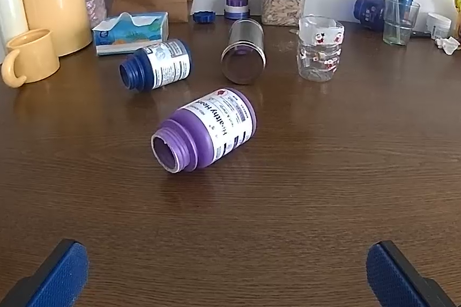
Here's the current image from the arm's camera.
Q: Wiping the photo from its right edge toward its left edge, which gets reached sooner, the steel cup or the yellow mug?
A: the steel cup
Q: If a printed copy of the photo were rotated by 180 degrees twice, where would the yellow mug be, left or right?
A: left
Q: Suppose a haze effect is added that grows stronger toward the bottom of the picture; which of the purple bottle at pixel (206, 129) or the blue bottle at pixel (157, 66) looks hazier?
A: the purple bottle
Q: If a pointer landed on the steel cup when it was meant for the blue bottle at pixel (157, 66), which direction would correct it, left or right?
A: left
